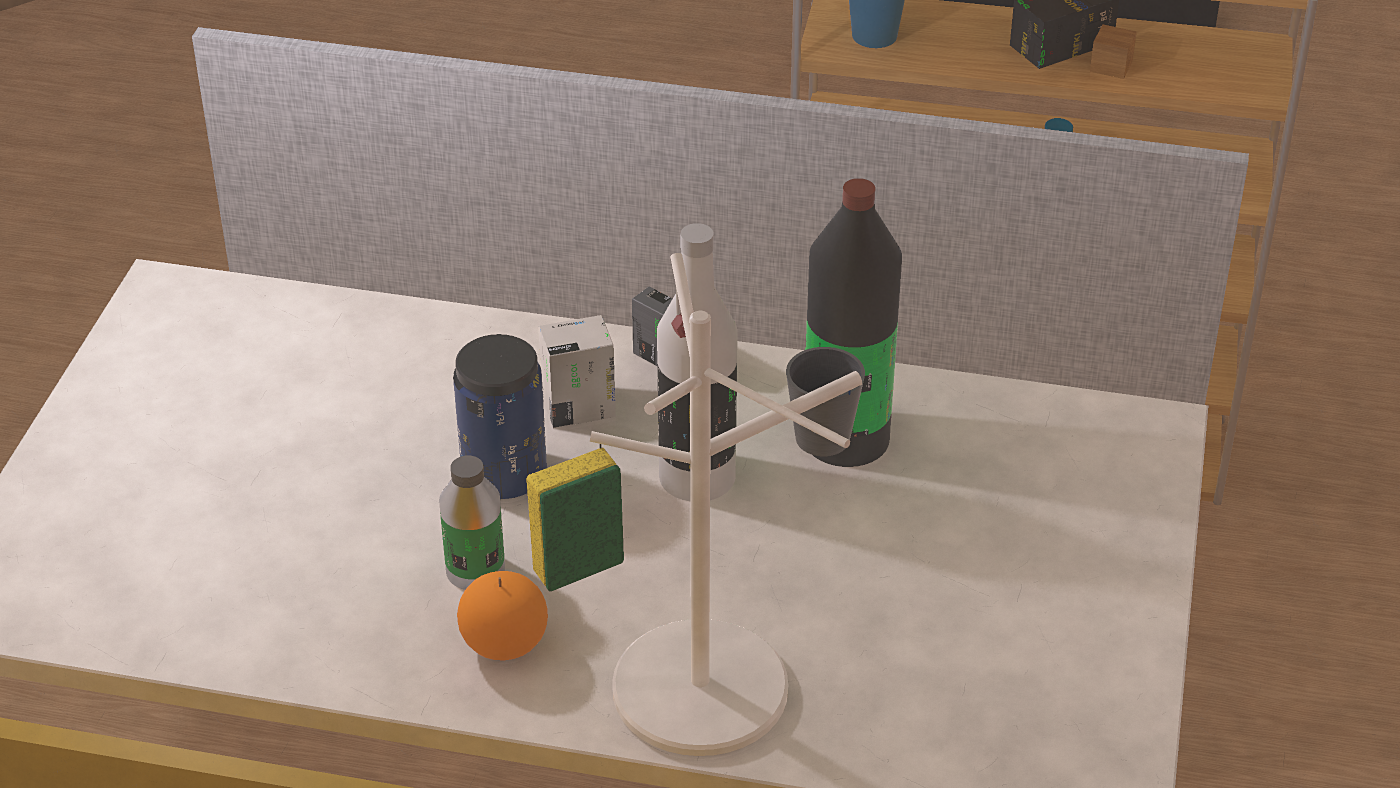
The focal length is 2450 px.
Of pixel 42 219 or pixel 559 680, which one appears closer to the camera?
pixel 559 680

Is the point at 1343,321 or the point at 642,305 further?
the point at 1343,321

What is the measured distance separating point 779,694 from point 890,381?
36.6cm

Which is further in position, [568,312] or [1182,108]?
[1182,108]

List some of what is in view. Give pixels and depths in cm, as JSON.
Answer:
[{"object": "box", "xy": [577, 371], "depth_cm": 243.8}, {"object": "jar", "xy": [501, 410], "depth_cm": 231.7}]

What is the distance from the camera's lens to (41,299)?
4054 mm

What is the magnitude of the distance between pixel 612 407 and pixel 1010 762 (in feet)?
1.91

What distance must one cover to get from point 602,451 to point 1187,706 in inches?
62.69

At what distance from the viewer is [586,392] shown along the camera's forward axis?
2.46 metres

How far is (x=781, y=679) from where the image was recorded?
220.2 cm

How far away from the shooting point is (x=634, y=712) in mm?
2172

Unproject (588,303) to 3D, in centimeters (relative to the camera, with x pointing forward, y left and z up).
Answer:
(292.2, 13.3, 10.8)

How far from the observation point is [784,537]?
2360 millimetres

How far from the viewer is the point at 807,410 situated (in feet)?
6.83

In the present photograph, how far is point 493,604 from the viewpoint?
2.19 meters

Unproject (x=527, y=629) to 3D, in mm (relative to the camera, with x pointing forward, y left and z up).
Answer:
(2198, 155, -212)

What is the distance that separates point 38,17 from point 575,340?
2637 millimetres

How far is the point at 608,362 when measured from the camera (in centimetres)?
244.2
